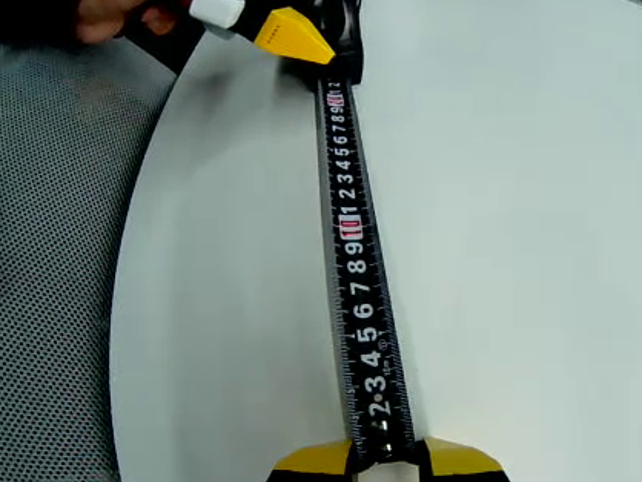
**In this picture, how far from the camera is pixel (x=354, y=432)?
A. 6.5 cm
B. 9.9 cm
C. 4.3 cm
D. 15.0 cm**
B.

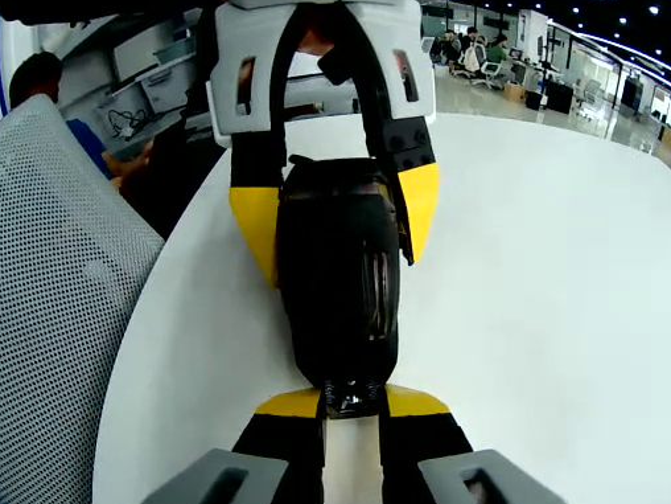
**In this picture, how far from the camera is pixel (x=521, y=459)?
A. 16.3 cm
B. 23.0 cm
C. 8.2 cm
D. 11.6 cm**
C.

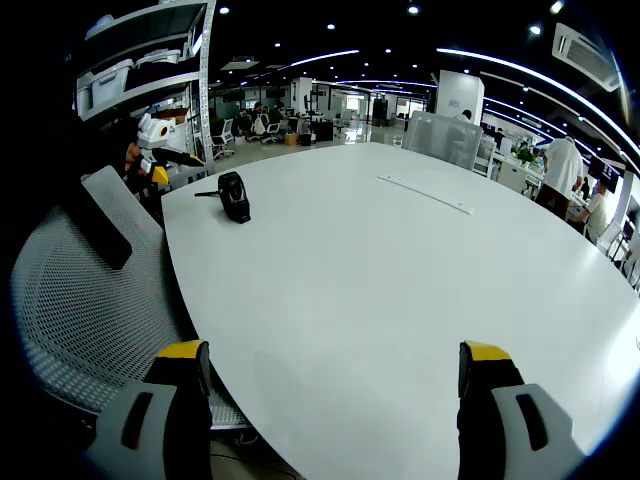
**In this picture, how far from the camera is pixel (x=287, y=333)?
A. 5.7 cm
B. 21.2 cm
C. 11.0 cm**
B.

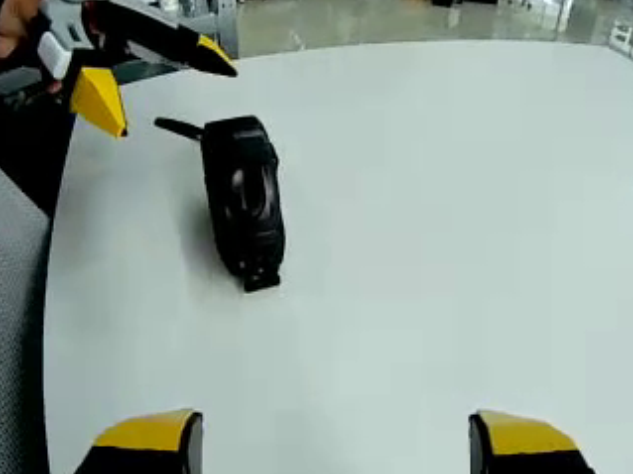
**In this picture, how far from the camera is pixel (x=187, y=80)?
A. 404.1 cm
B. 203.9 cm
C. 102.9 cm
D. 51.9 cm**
D.

